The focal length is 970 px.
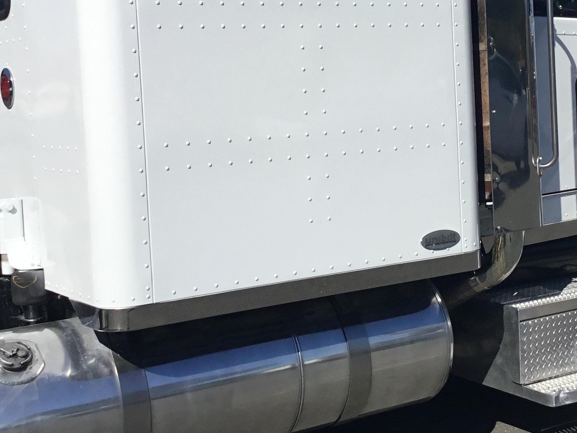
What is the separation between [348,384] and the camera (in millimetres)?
3793

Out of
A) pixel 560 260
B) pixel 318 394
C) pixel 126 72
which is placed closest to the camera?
pixel 126 72

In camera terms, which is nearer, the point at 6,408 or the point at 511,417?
the point at 6,408

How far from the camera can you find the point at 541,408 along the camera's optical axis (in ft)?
16.7

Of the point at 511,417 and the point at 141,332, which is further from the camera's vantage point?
the point at 511,417

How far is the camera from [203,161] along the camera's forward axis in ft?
10.9

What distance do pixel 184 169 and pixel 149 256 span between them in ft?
1.02

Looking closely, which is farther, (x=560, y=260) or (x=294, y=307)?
(x=560, y=260)

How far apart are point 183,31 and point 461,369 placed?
7.06 feet

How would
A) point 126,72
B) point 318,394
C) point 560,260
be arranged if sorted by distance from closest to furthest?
point 126,72 → point 318,394 → point 560,260

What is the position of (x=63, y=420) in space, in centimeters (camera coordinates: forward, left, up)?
(332, 73, -66)

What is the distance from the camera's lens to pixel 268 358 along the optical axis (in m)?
3.62

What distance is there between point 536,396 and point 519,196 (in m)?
0.85

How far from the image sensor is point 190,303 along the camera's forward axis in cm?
338

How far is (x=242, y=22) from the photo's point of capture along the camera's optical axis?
336 cm

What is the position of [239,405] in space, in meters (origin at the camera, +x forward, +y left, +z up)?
(3.58, 0.17, -0.67)

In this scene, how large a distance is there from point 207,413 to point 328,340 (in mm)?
532

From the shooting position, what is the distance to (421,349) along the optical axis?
3.94m

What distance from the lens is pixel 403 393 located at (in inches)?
156

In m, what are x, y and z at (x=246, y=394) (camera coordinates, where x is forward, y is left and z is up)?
(3.58, 0.15, -0.64)

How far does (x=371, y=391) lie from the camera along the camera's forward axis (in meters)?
3.88

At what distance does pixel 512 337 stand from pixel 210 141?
1678 mm

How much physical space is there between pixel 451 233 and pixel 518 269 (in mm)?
908
